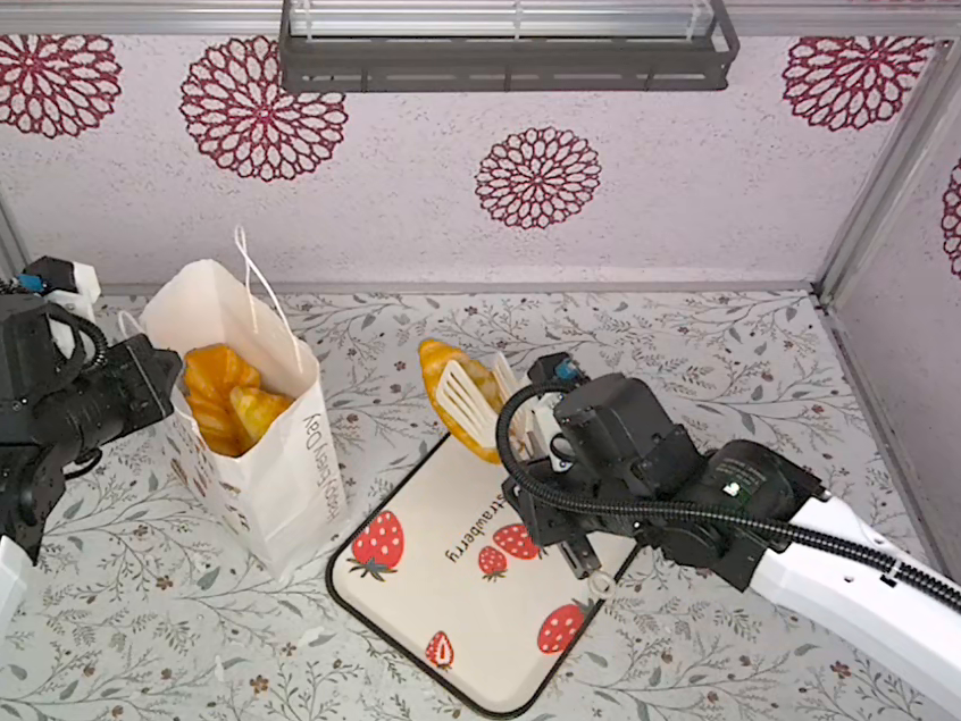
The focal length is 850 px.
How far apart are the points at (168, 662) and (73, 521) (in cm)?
22.1
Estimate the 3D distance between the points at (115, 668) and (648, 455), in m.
0.62
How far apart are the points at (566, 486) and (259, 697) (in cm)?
42.5
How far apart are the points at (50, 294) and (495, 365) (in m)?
0.41
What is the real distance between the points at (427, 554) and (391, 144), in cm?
52.6
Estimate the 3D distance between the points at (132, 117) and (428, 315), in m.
0.47
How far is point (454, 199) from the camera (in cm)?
118.0
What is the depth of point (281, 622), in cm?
92.7
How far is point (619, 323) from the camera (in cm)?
120.5
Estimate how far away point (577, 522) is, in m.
0.66
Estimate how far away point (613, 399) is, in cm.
55.5
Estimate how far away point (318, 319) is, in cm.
120.9
